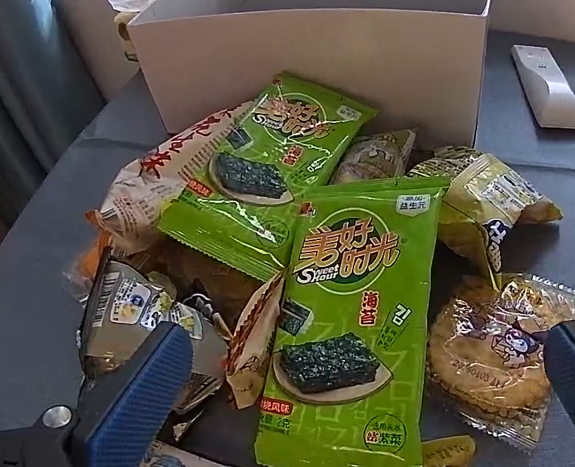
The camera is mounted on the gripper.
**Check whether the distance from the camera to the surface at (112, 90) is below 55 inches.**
yes

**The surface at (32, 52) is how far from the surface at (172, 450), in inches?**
~26.2 inches

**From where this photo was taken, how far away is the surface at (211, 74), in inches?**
~12.8 inches

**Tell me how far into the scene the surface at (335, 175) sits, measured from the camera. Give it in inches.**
~9.9 inches

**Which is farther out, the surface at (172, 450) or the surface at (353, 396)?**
the surface at (172, 450)

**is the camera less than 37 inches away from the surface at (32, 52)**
yes

